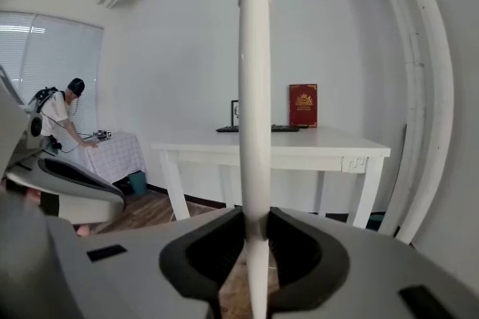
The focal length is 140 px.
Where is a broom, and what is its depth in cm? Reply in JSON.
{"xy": [255, 94], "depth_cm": 8.8}
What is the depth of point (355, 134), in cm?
79.9
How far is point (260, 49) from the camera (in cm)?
8.5
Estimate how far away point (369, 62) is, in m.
0.681
